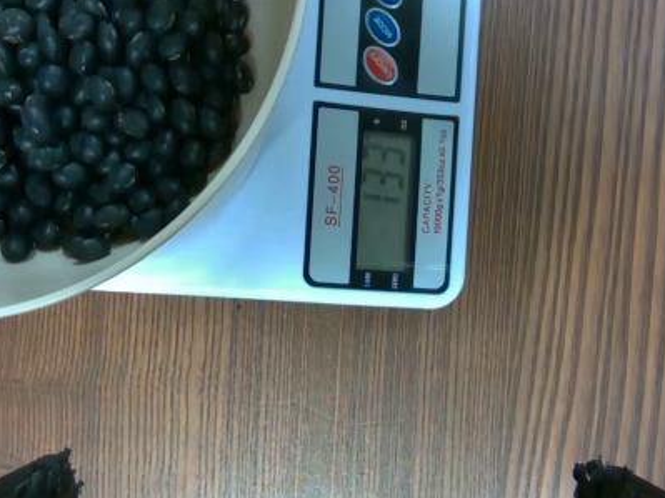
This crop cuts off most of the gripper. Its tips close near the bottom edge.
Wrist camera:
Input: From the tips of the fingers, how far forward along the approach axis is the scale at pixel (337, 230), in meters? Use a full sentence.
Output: Looking down the gripper's axis, the fingertips are behind the scale at pixel (337, 230) by 0.120 meters.
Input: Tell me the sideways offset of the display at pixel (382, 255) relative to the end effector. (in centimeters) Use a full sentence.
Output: The left/right gap between the gripper fingers and the display at pixel (382, 255) measures 1.6 centimeters right.
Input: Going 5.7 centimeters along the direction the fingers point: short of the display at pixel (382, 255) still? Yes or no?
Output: Yes.
